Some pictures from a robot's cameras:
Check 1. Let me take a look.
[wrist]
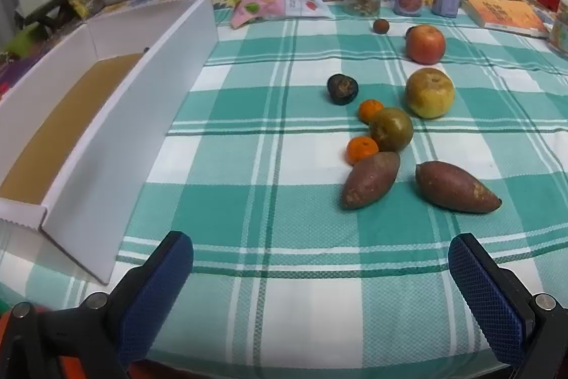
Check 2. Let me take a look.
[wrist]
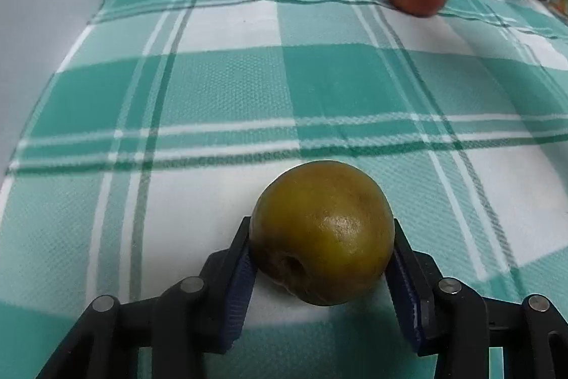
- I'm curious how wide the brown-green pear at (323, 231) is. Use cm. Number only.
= 4.6
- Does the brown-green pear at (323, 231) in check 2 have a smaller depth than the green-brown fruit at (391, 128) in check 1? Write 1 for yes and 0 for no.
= 1
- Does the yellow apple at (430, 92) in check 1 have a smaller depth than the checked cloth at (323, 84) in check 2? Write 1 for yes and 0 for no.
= 0
